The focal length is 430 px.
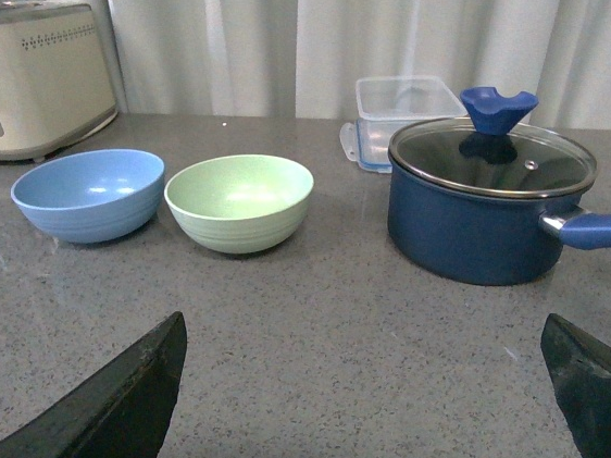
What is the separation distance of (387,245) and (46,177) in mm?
334

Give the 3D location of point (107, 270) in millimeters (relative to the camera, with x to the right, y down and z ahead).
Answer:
(-170, 35, 375)

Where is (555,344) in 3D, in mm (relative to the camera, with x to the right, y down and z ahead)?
(55, 26, 93)

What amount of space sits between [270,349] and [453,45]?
0.565 meters

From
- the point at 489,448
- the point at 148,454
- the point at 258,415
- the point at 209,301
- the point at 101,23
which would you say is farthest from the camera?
the point at 101,23

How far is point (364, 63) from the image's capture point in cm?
69.4

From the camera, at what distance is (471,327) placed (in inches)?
11.87

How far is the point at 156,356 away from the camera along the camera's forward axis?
0.084m

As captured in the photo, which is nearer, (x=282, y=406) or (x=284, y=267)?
(x=282, y=406)

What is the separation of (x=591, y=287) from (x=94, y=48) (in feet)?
2.386

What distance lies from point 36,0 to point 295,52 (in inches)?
16.66

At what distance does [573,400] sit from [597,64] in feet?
2.418

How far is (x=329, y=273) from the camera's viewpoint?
1.185 feet

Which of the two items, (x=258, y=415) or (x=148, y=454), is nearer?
(x=148, y=454)

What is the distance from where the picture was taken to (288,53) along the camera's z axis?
70.0cm

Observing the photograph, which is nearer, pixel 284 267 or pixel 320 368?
pixel 320 368

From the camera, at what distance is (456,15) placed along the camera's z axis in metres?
0.624

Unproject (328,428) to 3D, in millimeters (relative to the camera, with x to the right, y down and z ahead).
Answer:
(13, 110, 239)

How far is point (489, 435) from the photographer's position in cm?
23.1

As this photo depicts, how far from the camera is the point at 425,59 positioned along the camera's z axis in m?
0.664

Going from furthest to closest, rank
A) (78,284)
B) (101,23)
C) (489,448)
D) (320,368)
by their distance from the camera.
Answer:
(101,23) → (78,284) → (320,368) → (489,448)

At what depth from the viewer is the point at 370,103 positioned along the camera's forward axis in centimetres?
70.7

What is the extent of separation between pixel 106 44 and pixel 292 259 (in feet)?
1.832
